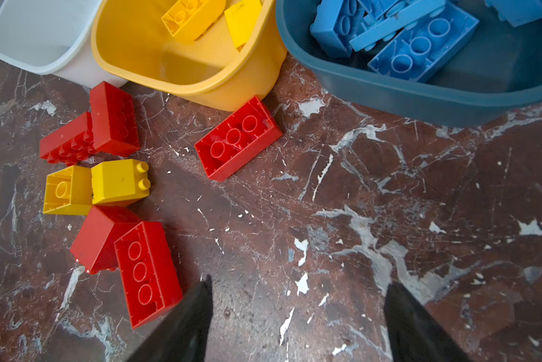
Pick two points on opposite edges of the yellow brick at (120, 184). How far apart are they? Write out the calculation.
Actual size ~ 3.8 cm
Edges: (119, 160), (122, 205)
Apparent size = sqrt((122 - 119)**2 + (205 - 160)**2) = 45 px
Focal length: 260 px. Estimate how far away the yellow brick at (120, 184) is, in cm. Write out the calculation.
Distance = focal length * actual size / apparent size = 260 * 3.8 / 45 = 22.0 cm
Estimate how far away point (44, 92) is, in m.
0.333
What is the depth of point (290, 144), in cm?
20.9
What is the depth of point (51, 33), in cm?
31.6
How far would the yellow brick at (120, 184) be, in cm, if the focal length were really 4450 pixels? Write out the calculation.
Distance = focal length * actual size / apparent size = 4450 * 3.8 / 45 = 375.8 cm
